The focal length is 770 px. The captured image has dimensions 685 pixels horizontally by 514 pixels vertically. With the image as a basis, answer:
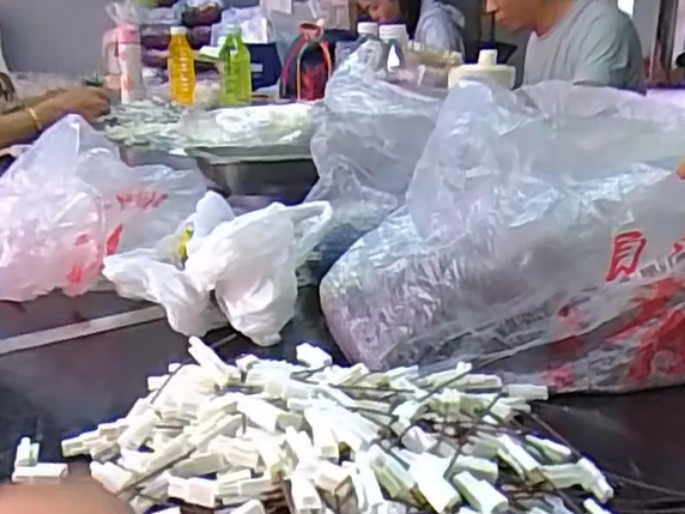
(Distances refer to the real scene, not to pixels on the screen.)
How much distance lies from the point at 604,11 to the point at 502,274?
176.4 centimetres

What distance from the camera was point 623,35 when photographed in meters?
1.89

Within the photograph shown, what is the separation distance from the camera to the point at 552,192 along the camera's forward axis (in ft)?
1.63

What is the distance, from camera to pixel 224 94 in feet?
7.53

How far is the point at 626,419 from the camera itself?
19.54 inches

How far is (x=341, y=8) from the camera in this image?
2614 mm

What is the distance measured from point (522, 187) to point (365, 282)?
5.04 inches

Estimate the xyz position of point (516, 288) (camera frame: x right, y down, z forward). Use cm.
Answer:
(11.4, 2.0, 50.0)

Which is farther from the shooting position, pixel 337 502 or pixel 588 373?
pixel 588 373

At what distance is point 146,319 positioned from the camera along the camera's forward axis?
0.64 metres

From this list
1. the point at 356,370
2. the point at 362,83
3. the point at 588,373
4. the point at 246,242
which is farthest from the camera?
the point at 362,83

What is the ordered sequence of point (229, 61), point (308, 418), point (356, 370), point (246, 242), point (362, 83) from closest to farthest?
1. point (308, 418)
2. point (356, 370)
3. point (246, 242)
4. point (362, 83)
5. point (229, 61)

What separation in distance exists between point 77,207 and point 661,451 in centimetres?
48.0

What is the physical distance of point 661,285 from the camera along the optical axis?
51.4cm

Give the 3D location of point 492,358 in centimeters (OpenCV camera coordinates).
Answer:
(9.8, 6.7, 50.2)

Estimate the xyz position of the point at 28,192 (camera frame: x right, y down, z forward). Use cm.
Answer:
(-27.2, -5.6, 66.1)

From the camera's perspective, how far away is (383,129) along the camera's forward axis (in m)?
0.67

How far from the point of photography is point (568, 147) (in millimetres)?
680

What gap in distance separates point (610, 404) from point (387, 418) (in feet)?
0.60

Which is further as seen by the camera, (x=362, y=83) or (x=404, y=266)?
(x=362, y=83)

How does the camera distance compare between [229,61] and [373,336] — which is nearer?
[373,336]

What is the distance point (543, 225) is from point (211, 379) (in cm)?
22.7

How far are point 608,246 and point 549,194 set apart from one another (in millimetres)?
50
